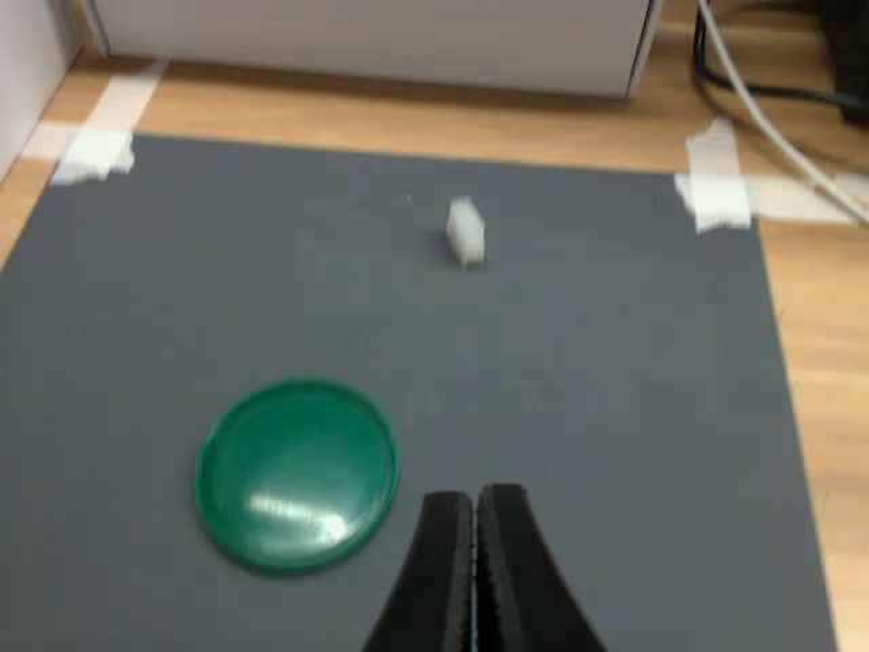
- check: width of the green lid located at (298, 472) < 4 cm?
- no
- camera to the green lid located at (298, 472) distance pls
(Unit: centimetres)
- 35.8 cm
